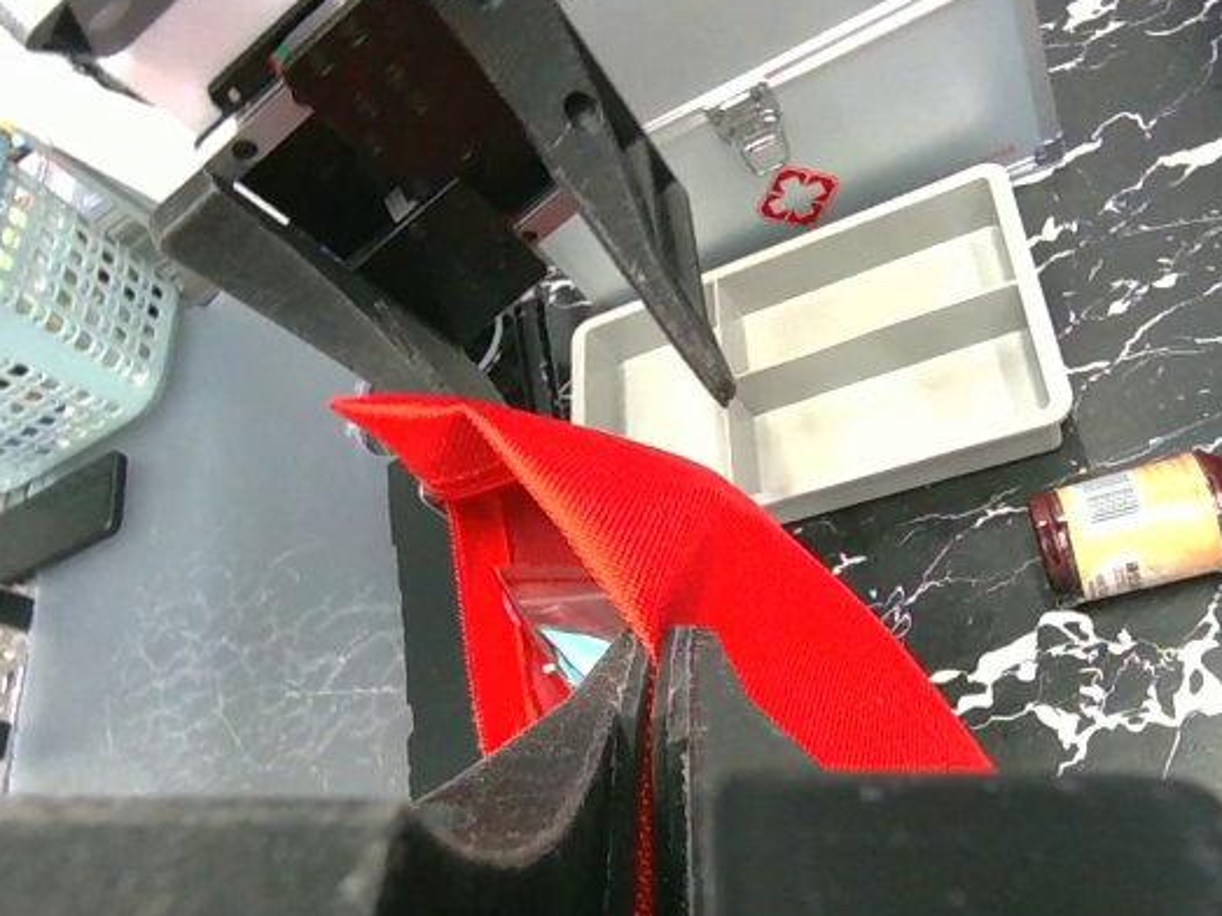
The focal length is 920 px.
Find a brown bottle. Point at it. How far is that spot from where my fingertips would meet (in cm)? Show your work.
Where the fingertips would meet: at (659, 642), depth ≈ 14.9 cm
Brown bottle: at (1183, 517), depth ≈ 31.5 cm
Ahead = object depth - fingertip depth = 31.5 - 14.9 = 16.6 cm
Right of the fingertips ≈ 17.1 cm
Down from the fingertips ≈ -2.4 cm
Total distance = √(ahead² + right² + down²) = √(16.6² + 17.1² + (-2.4)²) = 24.0 cm
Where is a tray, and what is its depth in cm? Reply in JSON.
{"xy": [886, 337], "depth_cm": 41.9}
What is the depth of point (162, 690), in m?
0.61
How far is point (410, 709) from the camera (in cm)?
49.8
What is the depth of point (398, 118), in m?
0.22
